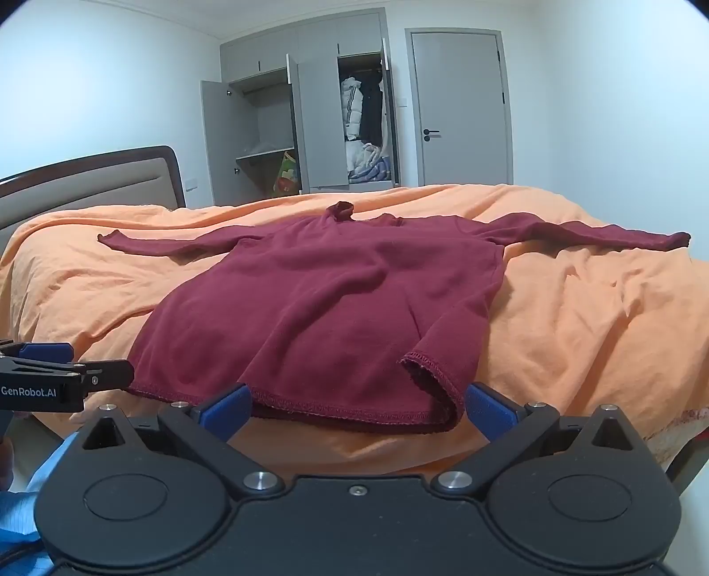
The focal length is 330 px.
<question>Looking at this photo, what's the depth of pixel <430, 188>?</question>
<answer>0.91 m</answer>
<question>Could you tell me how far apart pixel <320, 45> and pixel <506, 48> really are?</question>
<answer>1.78 m</answer>
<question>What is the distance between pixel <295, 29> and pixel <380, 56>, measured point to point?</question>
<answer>0.94 m</answer>
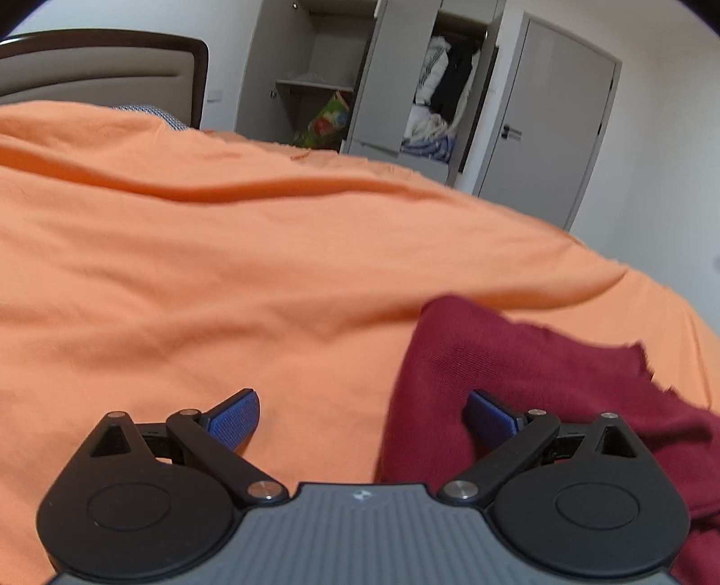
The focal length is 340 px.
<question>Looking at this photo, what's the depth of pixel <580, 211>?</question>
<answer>2.34 m</answer>
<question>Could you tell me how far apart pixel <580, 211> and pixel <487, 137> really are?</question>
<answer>1.01 m</answer>
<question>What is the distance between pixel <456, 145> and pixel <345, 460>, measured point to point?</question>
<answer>2.70 m</answer>
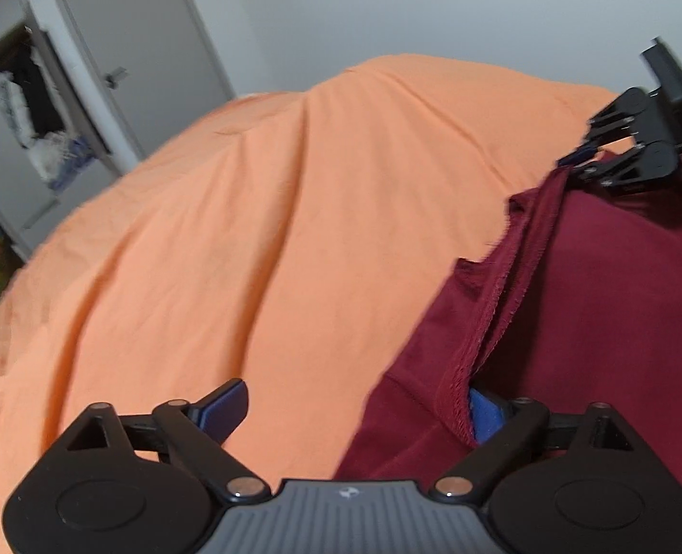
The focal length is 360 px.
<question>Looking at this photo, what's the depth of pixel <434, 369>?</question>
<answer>0.21 m</answer>
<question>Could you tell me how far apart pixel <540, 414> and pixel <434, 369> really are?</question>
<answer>0.13 m</answer>
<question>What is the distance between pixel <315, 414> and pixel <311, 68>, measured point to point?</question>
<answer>2.69 m</answer>
